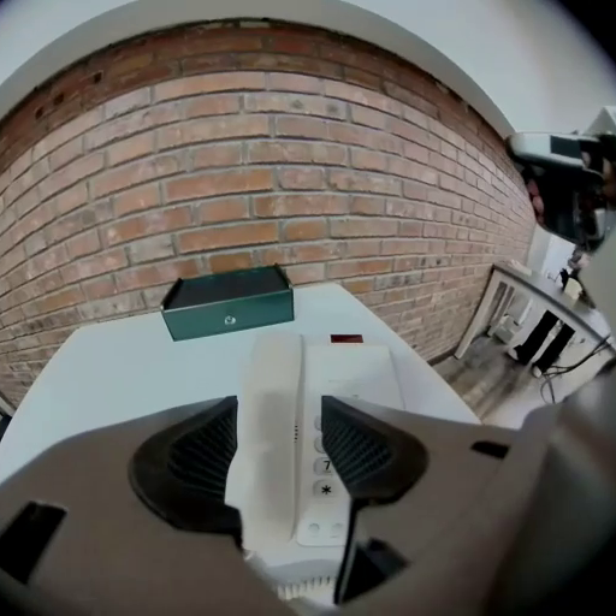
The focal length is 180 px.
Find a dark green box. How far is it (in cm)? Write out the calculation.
Position in the image: (229, 303)
Edges: (161, 313), (293, 290)
Size in pixels = sqrt((293 - 161)^2 + (313 - 290)^2) = 134 px
Actual size: about 25.1 cm
Distance = focal length * actual size / size in pixels = 180 * 25.1 / 134 = 33.7 cm
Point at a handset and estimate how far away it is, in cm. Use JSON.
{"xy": [270, 421], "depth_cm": 15.2}
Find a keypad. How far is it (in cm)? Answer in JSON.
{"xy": [325, 469], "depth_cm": 12.3}
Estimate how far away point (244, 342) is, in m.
0.33
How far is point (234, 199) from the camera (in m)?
0.36
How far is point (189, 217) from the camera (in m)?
0.35
